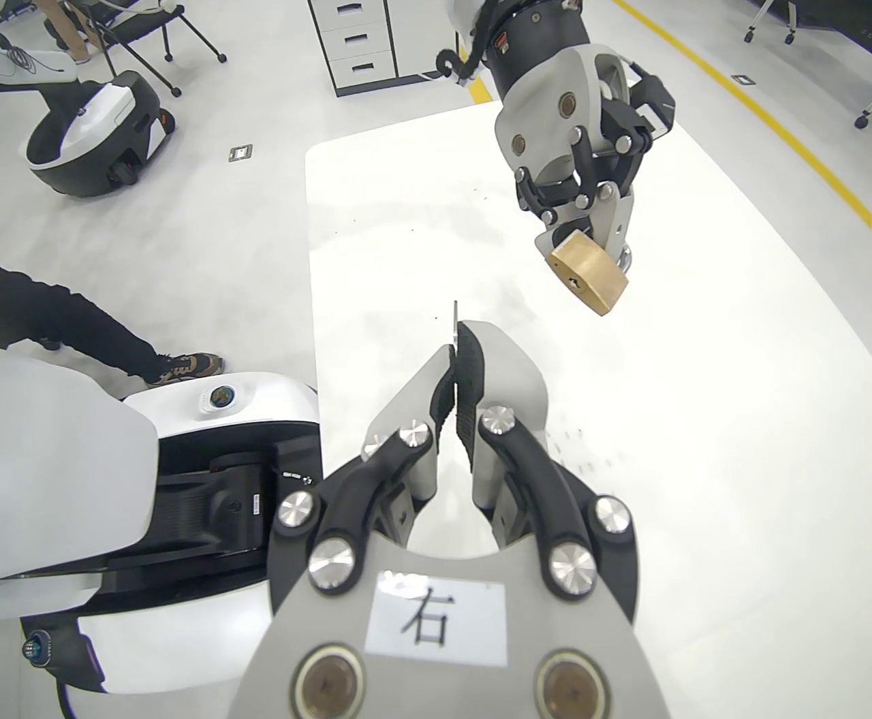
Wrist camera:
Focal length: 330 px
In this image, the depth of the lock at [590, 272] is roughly 7.1 inches.
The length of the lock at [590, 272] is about 1.8 inches.
